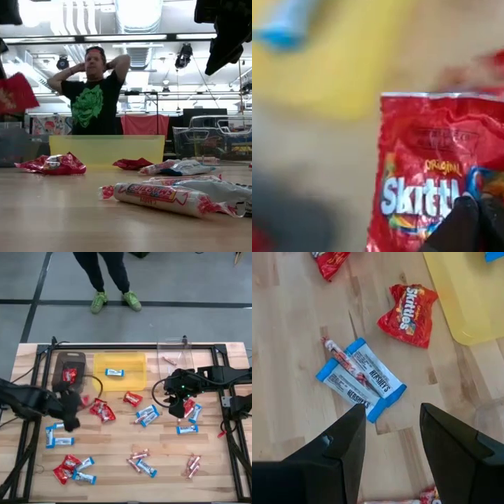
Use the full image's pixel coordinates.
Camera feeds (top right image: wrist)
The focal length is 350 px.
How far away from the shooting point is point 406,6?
30.1 cm

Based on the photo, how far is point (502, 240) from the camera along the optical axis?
0.072 metres

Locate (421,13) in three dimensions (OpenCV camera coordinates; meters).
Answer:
(0.037, -0.093, 0.294)

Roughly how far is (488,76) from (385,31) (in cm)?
9.6

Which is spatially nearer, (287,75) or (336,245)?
(336,245)

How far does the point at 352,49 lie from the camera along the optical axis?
311 millimetres

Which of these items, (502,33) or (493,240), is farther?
(502,33)

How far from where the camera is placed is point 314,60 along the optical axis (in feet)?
1.056

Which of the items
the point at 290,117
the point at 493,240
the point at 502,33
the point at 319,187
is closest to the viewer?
the point at 493,240

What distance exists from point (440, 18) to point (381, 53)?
0.056 m

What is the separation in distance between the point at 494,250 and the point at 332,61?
259mm

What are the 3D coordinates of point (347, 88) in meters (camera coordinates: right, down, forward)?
(-0.023, -0.031, 0.302)

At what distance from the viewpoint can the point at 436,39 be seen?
28.3cm

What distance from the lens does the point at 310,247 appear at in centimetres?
27.5

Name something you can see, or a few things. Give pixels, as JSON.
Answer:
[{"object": "glossy red packet", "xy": [457, 174]}]

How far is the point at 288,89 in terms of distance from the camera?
1.060 feet

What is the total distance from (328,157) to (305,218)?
0.166 ft

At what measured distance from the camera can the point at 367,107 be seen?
28.9 cm
